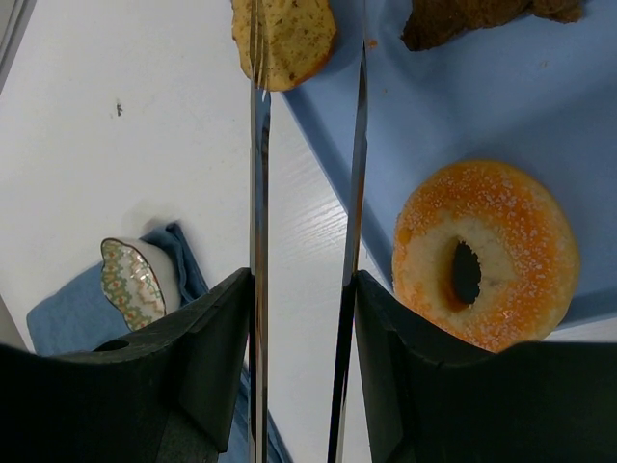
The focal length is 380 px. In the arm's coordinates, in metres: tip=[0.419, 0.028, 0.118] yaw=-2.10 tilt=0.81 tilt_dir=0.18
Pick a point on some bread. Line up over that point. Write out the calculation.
Bread: at (301, 26)
Spot straight below the gripper: (398, 223)
Offset right in the picture ≈ -0.050 m
Offset up in the picture ≈ 0.107 m
Picture right, in the arm's axes = (cos(yaw), sin(yaw)) = (cos(-2.10), sin(-2.10)) = (-0.505, -0.863)
Picture up, in the arm's axes = (-sin(yaw), cos(yaw)) = (0.863, -0.505)
Move = offset right * picture right + offset up * picture up = -0.050 * (-0.505, -0.863) + 0.107 * (0.863, -0.505) = (0.118, -0.011) m
New position = tip + move = (0.419, 0.028) + (0.118, -0.011) = (0.537, 0.017) m
Length of the move = sqrt(0.118^2 + (-0.011)^2) = 0.119 m
Lined up before the move (within 0.02 m)? 0.119 >= 0.02, so no
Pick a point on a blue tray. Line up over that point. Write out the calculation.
Blue tray: at (522, 94)
Spot straight below the gripper: (398, 223)
Offset right in the picture ≈ 0.055 m
Offset up in the picture ≈ 0.072 m
Picture right, in the arm's axes = (cos(yaw), sin(yaw)) = (cos(-2.10), sin(-2.10)) = (-0.505, -0.863)
Picture up, in the arm's axes = (-sin(yaw), cos(yaw)) = (0.863, -0.505)
Move = offset right * picture right + offset up * picture up = 0.055 * (-0.505, -0.863) + 0.072 * (0.863, -0.505) = (0.034, -0.084) m
New position = tip + move = (0.419, 0.028) + (0.034, -0.084) = (0.453, -0.056) m
Length of the move = sqrt(0.034^2 + (-0.084)^2) = 0.091 m
Lined up before the move (within 0.02 m)? 0.091 >= 0.02, so no
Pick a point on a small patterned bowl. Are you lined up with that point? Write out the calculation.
Small patterned bowl: at (138, 275)
Spot straight below the gripper: (398, 223)
Offset right in the picture ≈ -0.233 m
Offset up in the picture ≈ -0.079 m
Picture right, in the arm's axes = (cos(yaw), sin(yaw)) = (cos(-2.10), sin(-2.10)) = (-0.505, -0.863)
Picture up, in the arm's axes = (-sin(yaw), cos(yaw)) = (0.863, -0.505)
Move = offset right * picture right + offset up * picture up = -0.233 * (-0.505, -0.863) + (-0.079) * (0.863, -0.505) = (0.049, 0.241) m
New position = tip + move = (0.419, 0.028) + (0.049, 0.241) = (0.468, 0.269) m
Length of the move = sqrt(0.049^2 + 0.241^2) = 0.246 m
Lined up (within 0.02 m)? 0.246 >= 0.02, so no
